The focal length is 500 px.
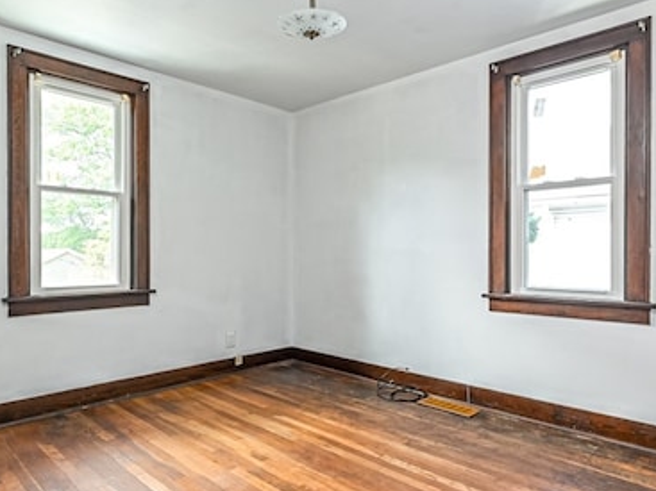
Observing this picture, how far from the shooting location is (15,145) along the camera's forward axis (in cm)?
330

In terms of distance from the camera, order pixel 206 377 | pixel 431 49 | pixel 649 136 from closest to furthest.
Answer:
pixel 649 136
pixel 431 49
pixel 206 377

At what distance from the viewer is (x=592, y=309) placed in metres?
3.10

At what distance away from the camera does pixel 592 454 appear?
275 centimetres

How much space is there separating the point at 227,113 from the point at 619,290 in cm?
345

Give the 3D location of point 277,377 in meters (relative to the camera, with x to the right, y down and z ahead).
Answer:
(-0.45, 1.20, 4.39)

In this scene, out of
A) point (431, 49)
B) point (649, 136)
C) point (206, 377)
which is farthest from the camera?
point (206, 377)

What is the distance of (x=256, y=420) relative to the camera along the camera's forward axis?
3274 millimetres

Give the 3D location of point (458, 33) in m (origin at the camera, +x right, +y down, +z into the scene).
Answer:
(0.85, -1.38, 3.42)

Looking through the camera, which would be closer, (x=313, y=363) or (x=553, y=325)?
(x=553, y=325)

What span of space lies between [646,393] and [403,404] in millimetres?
1539

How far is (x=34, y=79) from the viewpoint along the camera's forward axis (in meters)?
3.45

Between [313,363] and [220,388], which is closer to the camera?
[220,388]

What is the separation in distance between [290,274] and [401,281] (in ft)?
4.60

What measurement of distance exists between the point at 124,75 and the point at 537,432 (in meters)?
3.88

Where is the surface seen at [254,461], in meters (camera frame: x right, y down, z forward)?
(-0.40, 1.18, 2.62)

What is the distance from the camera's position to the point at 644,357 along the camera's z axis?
2.90m

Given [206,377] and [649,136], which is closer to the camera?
[649,136]

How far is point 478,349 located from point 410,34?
2.23 m

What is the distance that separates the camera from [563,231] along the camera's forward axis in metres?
3.36

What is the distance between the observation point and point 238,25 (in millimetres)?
3275

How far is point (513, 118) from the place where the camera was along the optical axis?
11.7ft

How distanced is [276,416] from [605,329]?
7.16ft
